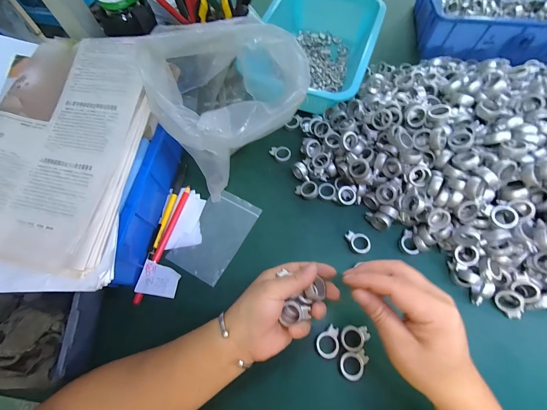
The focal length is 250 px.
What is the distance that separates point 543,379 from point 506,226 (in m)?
0.18

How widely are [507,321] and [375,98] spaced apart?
1.059 ft

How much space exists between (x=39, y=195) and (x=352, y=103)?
407 mm

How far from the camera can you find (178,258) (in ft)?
1.11

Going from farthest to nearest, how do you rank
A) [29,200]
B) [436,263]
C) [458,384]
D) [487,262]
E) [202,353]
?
[436,263]
[487,262]
[29,200]
[202,353]
[458,384]

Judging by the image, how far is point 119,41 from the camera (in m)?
0.29

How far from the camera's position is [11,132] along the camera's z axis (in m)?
0.29

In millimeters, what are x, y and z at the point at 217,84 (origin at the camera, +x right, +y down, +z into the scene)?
(-83, -179, 376)

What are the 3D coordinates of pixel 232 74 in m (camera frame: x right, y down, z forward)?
(-0.063, -0.201, 0.389)

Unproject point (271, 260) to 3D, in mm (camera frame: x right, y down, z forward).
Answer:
(-3, 75, 342)

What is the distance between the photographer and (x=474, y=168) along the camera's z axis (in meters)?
0.29

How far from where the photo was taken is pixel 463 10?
485 millimetres

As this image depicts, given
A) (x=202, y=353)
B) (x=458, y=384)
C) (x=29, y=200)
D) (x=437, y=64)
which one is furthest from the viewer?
(x=437, y=64)

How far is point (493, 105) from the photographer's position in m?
0.31

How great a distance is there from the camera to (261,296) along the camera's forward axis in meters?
0.25

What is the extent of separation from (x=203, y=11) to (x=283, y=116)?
7.02 inches

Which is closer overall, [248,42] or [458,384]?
[458,384]

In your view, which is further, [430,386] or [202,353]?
[202,353]

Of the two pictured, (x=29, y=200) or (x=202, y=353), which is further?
(x=29, y=200)

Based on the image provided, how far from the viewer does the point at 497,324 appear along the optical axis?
0.30 metres

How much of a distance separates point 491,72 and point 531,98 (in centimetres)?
5.6

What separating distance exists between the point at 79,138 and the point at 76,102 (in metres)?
0.05

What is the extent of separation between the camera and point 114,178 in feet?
0.86
